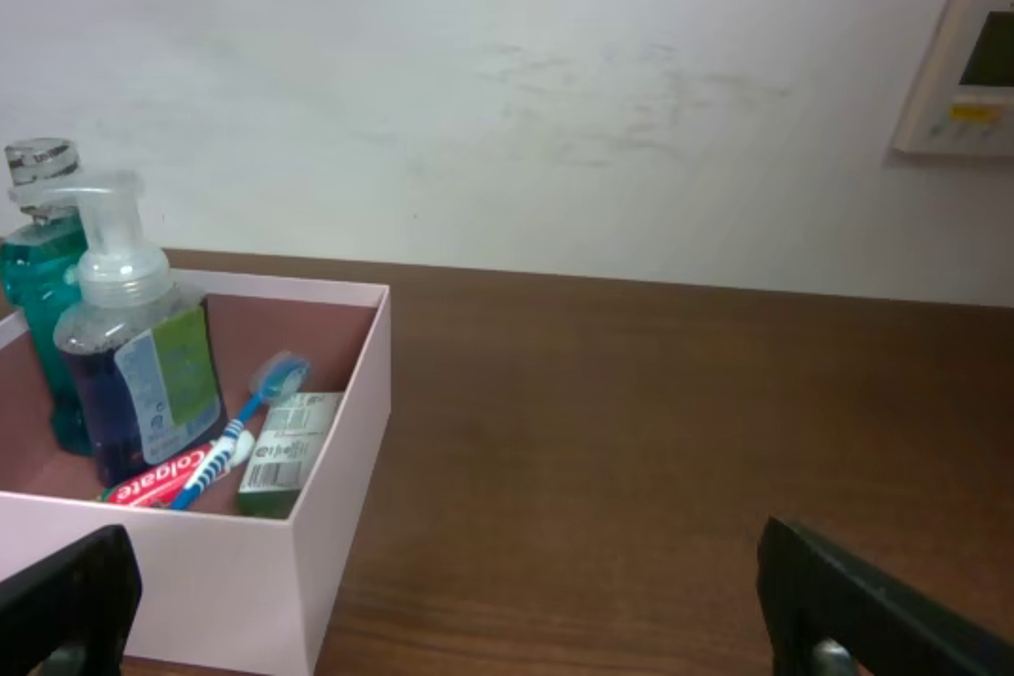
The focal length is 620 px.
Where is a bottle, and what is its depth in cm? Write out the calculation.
Pixel: (131, 335)
Edge pixels: (86, 174), (171, 456)
Apparent span = √((171 − 86)² + (456 − 174)²) = 295 px
Actual span ≈ 15.5 cm
Distance from the camera = focal length × actual span / apparent span = 620 × 15.5 / 295 = 32.6 cm
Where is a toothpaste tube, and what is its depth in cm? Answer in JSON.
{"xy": [153, 488], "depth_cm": 32.1}
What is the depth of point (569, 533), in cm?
32.5
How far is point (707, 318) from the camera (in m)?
0.548
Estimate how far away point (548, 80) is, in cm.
53.9
